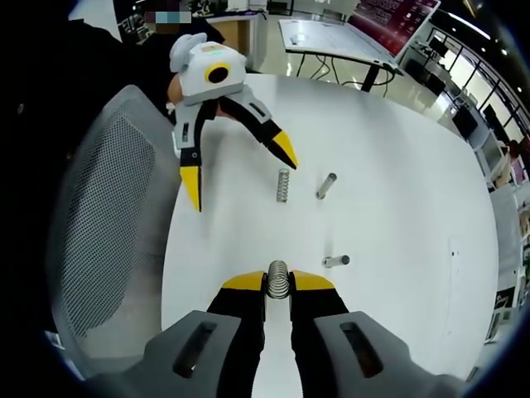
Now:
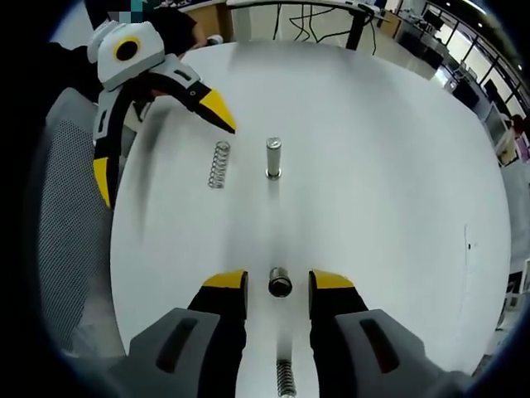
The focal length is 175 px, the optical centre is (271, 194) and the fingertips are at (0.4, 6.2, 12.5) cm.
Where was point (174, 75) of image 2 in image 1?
[249, 108]
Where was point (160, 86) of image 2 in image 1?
[232, 112]
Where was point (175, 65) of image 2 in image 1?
[249, 97]
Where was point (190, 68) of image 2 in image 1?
[262, 104]
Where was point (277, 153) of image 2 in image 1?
[331, 183]
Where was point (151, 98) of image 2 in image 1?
[213, 116]
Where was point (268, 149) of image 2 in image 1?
[328, 180]
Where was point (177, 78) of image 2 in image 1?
[253, 111]
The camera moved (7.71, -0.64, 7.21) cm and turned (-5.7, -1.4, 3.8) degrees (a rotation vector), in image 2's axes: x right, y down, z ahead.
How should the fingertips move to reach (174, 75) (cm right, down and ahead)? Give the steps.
In image 1: (249, 108)
Lens distortion: too large to triangulate
Depth ≈ 13.2 cm
Right of the camera ≈ -10.4 cm
Down from the camera ≈ -12.6 cm
From the fingertips = (right, down, depth) - fingertips = (-10.4, -12.6, 13.2) - (0.4, 6.2, 12.5) = (-10.8, -18.8, 0.7) cm
Between the fingers? no
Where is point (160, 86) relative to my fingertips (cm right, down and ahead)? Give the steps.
In image 1: (232, 112)
Lens distortion: too large to triangulate
Depth ≈ 13.7 cm
Right of the camera ≈ -12.4 cm
Down from the camera ≈ -12.0 cm
From the fingertips = (right, down, depth) - fingertips = (-12.4, -12.0, 13.7) - (0.4, 6.2, 12.5) = (-12.8, -18.2, 1.2) cm
Between the fingers? no
